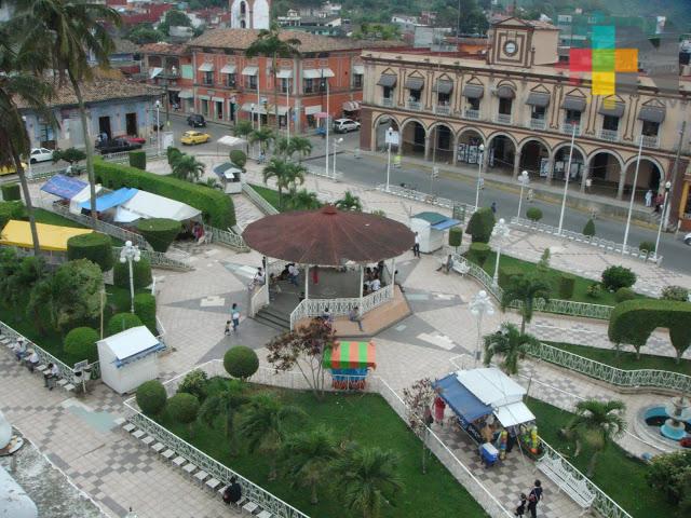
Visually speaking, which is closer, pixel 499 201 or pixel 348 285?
pixel 348 285

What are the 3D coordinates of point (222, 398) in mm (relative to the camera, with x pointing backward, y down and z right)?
(-18797, 3911, -3428)

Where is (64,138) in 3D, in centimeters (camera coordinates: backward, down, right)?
(-5588, -1001, -2338)

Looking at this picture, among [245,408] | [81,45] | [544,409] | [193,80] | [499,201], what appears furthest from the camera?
[193,80]

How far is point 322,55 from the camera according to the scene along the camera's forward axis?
68438mm

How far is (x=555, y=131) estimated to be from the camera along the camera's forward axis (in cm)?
5156

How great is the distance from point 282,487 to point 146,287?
15.2 metres

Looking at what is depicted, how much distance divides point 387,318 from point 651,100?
28953mm

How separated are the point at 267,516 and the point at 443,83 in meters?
45.5

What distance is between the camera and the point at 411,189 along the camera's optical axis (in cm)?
5000

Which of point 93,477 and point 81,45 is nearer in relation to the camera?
point 93,477

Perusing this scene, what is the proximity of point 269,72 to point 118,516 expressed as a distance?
56.1 meters

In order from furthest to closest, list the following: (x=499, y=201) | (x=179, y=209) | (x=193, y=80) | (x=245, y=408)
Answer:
(x=193, y=80) → (x=499, y=201) → (x=179, y=209) → (x=245, y=408)

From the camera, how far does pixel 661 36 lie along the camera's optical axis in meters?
43.0

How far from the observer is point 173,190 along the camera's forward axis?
40.1 metres

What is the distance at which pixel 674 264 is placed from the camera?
38906 millimetres

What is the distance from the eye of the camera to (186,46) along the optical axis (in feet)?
247

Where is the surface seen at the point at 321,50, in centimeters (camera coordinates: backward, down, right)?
(-6794, -2112, -246)

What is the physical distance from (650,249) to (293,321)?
22617 millimetres

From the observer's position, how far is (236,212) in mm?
44125

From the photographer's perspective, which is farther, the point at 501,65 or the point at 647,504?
the point at 501,65

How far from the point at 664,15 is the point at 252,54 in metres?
29.3

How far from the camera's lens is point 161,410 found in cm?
2144
